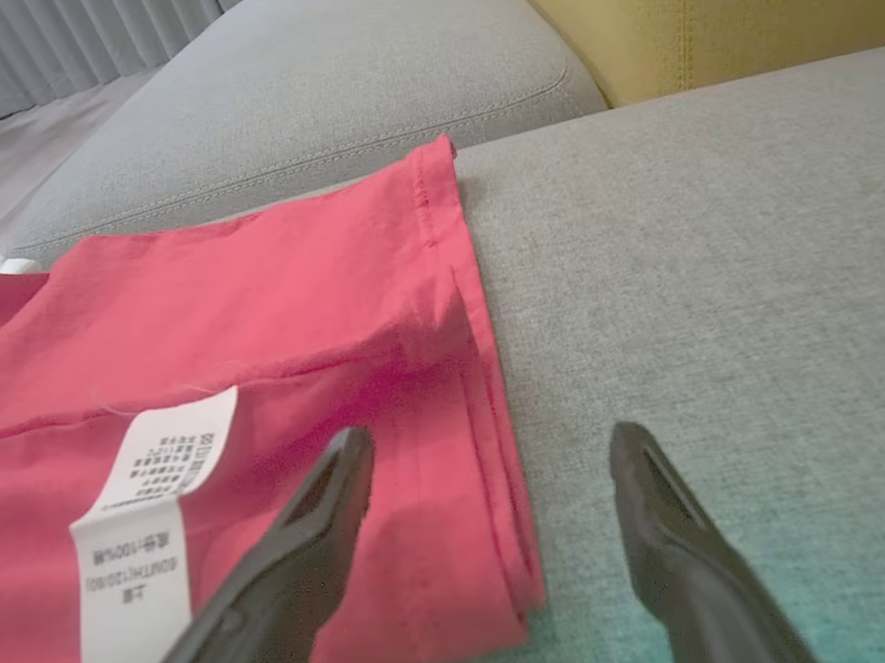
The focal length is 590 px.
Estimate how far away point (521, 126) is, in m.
0.458
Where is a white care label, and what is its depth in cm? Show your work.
Position in the image: (127, 532)
Opposite edges: (70, 530), (185, 554)
Size in pixels = √((185 − 70)² + (554 − 530)²) = 117 px
True size ≈ 2.3 cm
Depth = focal length × true size ÷ size in pixels = 590 × 2.3 ÷ 117 = 11.6 cm
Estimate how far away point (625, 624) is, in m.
0.102
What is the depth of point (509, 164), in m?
0.255
